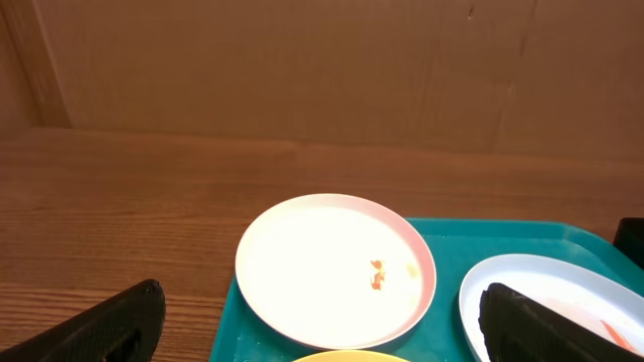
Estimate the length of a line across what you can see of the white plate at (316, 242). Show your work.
Actual size ≈ 18.3 cm
Opposite edges: (235, 271), (435, 271)
Size in the image = 435 - 235 = 200 px
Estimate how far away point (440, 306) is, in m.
0.300
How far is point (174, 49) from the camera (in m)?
0.548
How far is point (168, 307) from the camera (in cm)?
28.7
